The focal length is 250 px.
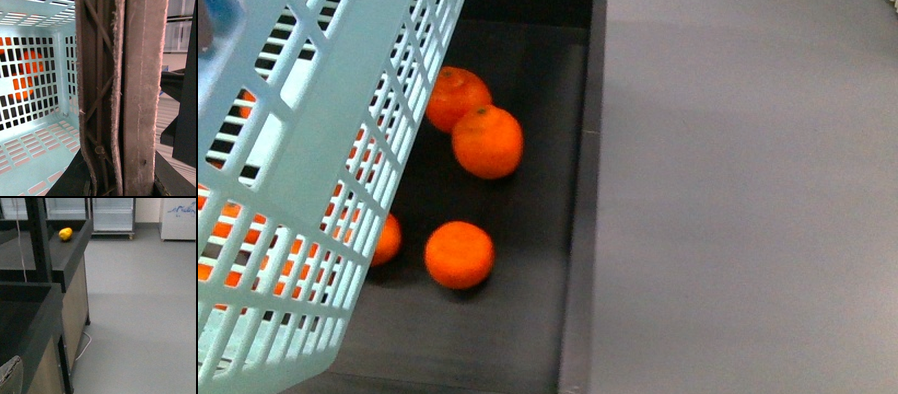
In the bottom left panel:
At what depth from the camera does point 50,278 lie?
91.8cm

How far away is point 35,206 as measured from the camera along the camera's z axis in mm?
803

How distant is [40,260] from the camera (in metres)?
0.887

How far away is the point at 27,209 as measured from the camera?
815mm

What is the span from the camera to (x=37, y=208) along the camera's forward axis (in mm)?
806

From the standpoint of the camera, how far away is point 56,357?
41.26 inches

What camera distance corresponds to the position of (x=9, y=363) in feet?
0.295

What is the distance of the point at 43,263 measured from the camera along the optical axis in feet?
2.917

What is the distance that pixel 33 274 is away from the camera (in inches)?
36.27
